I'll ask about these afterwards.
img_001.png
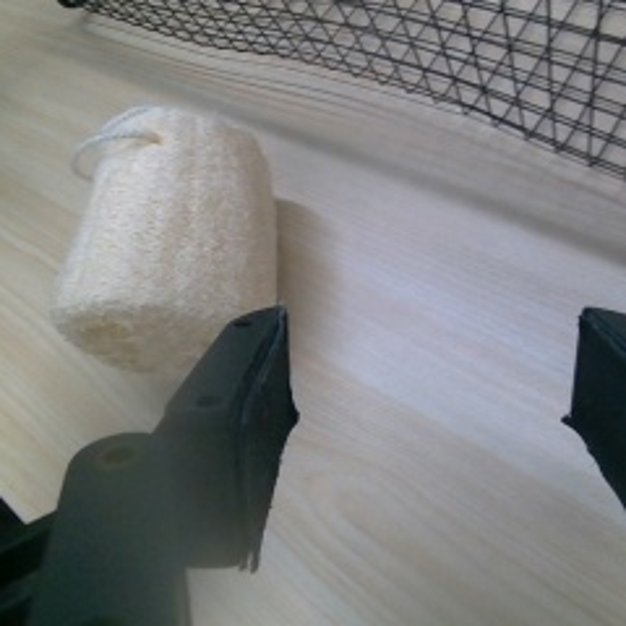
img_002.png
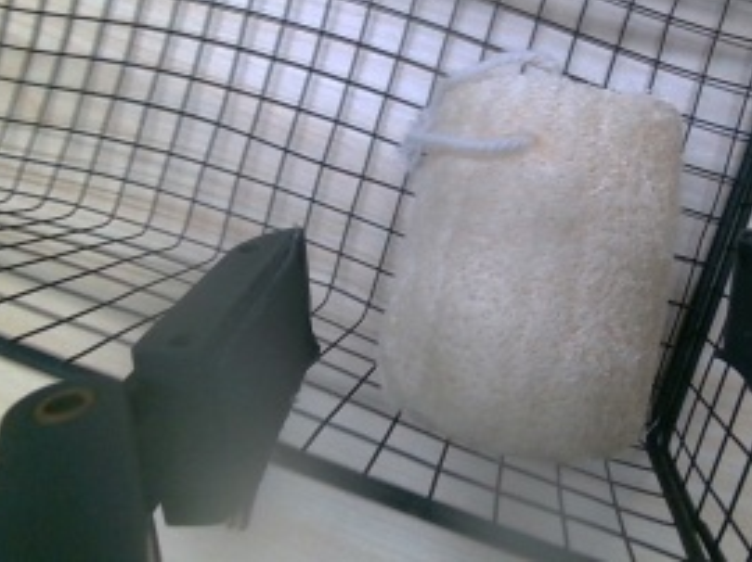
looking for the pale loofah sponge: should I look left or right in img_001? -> left
